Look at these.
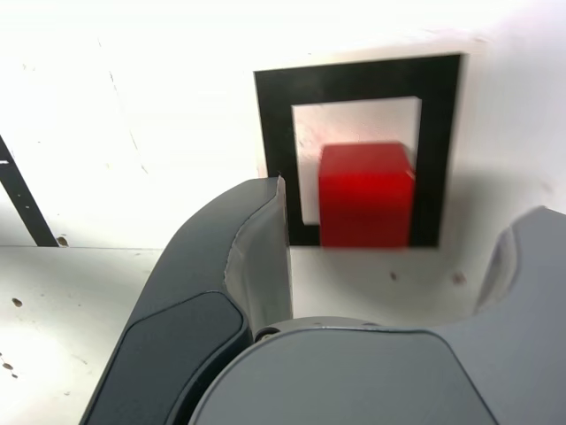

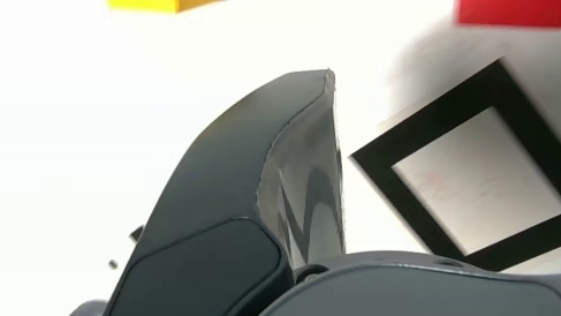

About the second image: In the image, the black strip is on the right.
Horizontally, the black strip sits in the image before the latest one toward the left.
